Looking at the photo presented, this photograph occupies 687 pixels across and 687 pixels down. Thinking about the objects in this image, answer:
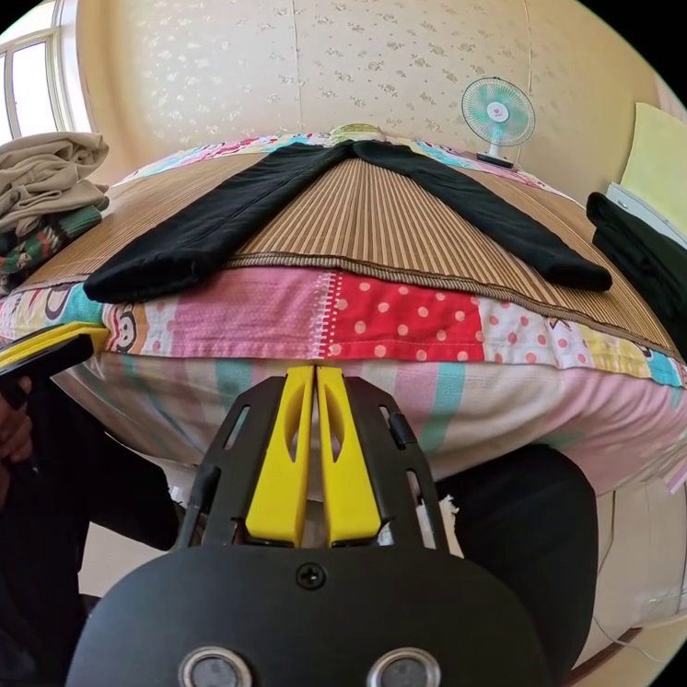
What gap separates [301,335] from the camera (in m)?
0.167

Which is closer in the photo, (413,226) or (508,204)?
(413,226)

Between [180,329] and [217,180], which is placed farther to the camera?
[217,180]

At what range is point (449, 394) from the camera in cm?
16.1

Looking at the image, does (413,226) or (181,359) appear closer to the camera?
(181,359)

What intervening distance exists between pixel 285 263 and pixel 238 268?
3.8cm

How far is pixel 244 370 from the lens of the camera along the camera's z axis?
0.167 metres

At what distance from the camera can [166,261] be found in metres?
0.149

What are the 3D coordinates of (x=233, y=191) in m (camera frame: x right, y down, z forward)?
(-0.159, -0.239, 0.342)

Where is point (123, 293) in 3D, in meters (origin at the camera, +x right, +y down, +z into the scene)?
(-0.173, -0.047, 0.160)

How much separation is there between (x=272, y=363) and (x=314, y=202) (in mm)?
234

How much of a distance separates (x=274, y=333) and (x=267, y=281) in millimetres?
40

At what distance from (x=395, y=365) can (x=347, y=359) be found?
30 mm

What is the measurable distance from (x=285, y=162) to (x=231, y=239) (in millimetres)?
505

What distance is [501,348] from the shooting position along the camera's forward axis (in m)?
0.165

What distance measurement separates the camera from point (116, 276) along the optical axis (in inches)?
5.90

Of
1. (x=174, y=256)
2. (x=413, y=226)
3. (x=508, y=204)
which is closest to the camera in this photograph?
(x=174, y=256)

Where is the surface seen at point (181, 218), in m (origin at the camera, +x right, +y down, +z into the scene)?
(-0.185, -0.155, 0.253)

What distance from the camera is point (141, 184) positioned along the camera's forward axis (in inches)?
23.62

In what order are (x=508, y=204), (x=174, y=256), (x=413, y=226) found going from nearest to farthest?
(x=174, y=256) → (x=413, y=226) → (x=508, y=204)

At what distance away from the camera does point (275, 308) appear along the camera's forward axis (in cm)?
17.1

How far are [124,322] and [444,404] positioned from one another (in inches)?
10.16

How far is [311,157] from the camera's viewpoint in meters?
0.554
